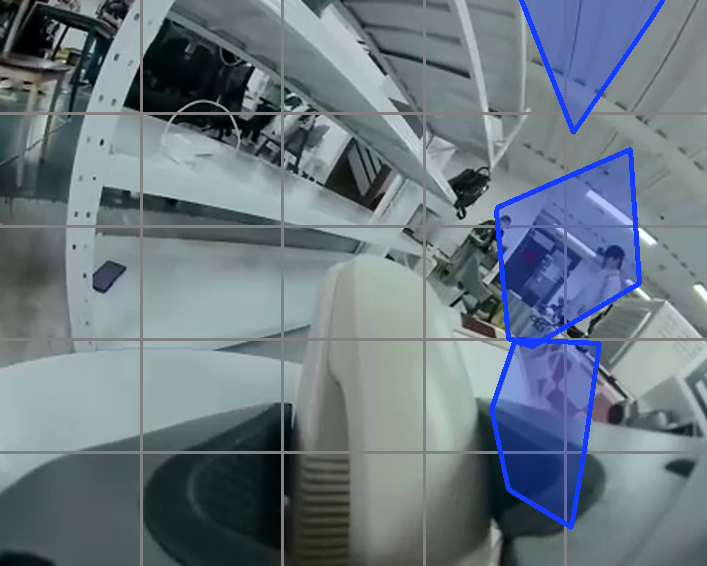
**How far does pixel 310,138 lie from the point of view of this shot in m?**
2.12

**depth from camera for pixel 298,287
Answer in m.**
1.27

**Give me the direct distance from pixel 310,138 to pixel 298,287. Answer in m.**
1.62

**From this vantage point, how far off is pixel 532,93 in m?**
2.11

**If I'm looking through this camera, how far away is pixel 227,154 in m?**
0.72

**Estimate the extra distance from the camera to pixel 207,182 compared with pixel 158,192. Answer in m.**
0.07

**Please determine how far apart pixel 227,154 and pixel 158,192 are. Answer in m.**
0.45

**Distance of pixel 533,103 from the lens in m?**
2.26

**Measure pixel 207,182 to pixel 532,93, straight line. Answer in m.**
3.62

